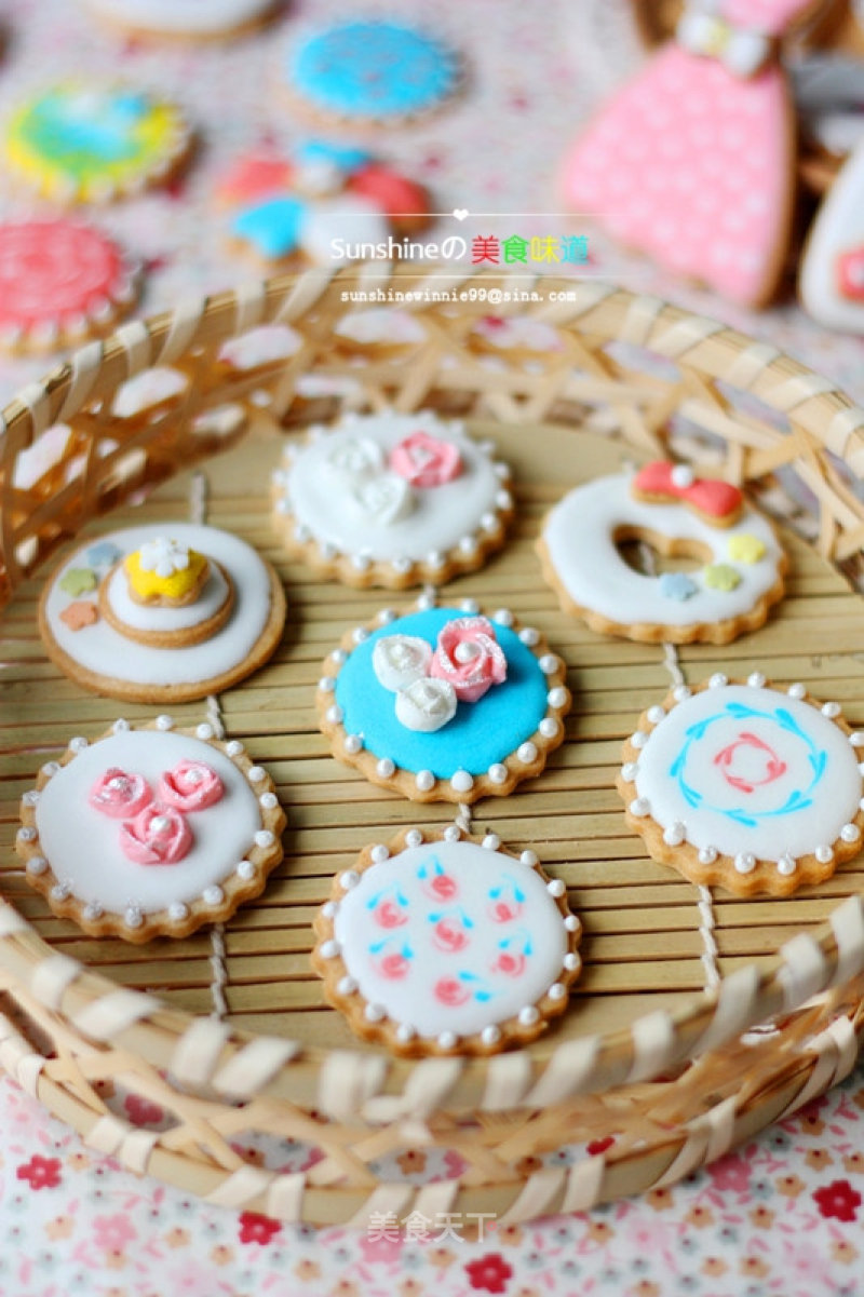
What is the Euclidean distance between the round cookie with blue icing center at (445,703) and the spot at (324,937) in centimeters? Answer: 6.0 cm
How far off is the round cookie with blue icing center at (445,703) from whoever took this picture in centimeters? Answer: 47.3 cm
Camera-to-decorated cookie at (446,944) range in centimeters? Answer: 43.9 cm
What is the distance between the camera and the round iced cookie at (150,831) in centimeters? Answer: 45.0 cm
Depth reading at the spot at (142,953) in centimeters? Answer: 44.8 cm
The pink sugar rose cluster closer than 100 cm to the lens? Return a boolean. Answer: True
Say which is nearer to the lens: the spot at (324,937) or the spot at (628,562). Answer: The spot at (324,937)
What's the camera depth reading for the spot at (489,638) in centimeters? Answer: 48.5 cm
